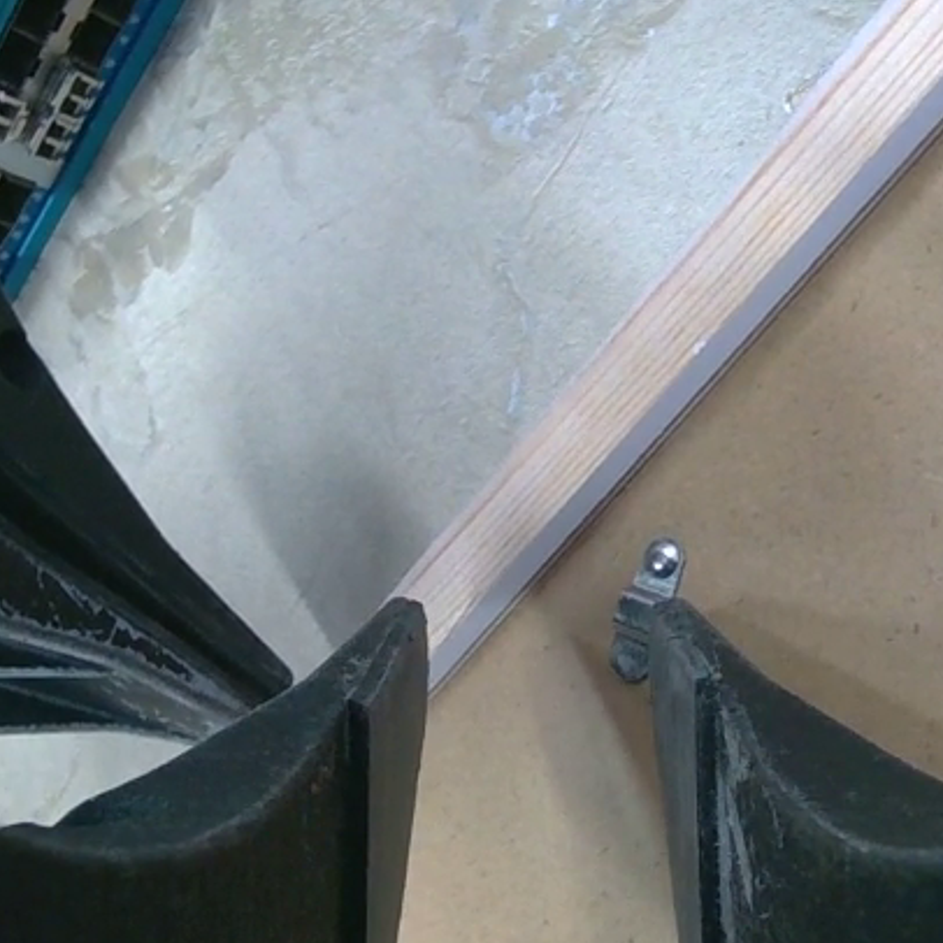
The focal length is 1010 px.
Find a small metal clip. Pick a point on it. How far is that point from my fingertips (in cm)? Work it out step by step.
Where the fingertips would meet: pixel (537, 617), depth ≈ 15.0 cm
Small metal clip: pixel (628, 618), depth ≈ 16.0 cm
Ahead = object depth − fingertip depth = 16.0 − 15.0 = 1.0 cm
Right of the fingertips ≈ 1.4 cm
Down from the fingertips ≈ 0.1 cm
Distance = √(ahead² + right² + down²) = √(1.0² + 1.4² + 0.1²) = 1.7 cm
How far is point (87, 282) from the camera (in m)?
0.288
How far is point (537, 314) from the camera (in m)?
0.191
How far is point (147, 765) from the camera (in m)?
0.243
